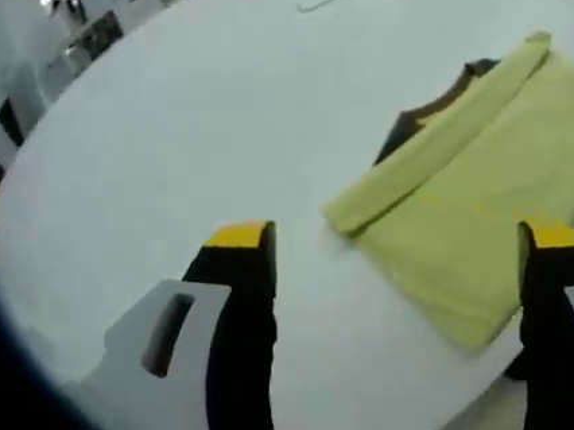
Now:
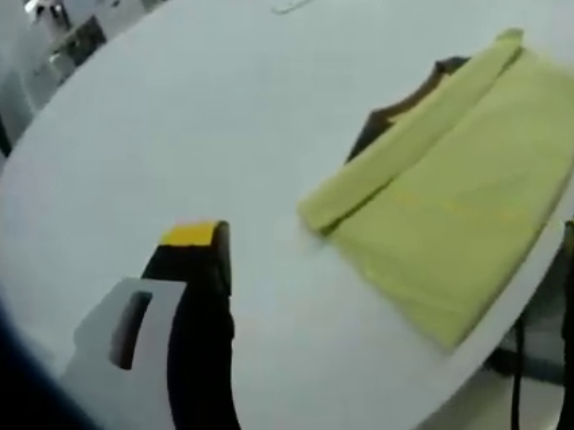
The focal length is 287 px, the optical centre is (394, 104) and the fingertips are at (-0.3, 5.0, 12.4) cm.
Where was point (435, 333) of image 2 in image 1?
[458, 338]
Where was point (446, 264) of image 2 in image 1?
[473, 269]
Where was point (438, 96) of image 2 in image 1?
[468, 99]
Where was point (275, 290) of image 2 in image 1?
[298, 293]
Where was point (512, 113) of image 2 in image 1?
[541, 118]
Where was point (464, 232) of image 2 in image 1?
[492, 237]
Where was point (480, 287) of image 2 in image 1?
[506, 292]
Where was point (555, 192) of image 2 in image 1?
out of view
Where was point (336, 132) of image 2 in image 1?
[359, 134]
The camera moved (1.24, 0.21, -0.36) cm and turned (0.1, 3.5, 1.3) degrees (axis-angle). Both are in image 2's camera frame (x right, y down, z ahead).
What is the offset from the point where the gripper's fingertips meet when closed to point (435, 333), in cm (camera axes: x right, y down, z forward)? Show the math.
Match in image 1: (458, 338)
Lens distortion: too large to triangulate
Depth by eye ≈ 16.3 cm
Right of the camera ≈ 3.1 cm
Down from the camera ≈ 17.3 cm
Offset = (right, down, depth) - fingertips = (3.1, 17.3, 16.3) - (-0.3, 5.0, 12.4) = (3.4, 12.3, 3.9) cm
Is that point where the fingertips would close? no
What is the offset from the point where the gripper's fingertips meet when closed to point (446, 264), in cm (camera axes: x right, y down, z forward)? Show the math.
Match in image 1: (473, 269)
Lens distortion: too large to triangulate
Depth by eye ≈ 20.1 cm
Right of the camera ≈ 4.2 cm
Down from the camera ≈ 12.9 cm
Offset = (right, down, depth) - fingertips = (4.2, 12.9, 20.1) - (-0.3, 5.0, 12.4) = (4.5, 7.9, 7.7) cm
Is that point where the fingertips would close? no
